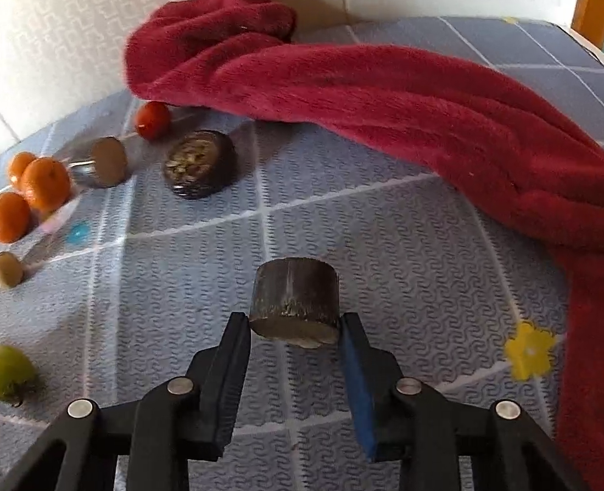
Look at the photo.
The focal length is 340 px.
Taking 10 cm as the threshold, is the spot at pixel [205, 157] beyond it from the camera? Yes.
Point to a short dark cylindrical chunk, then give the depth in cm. [295, 302], 11.2 cm
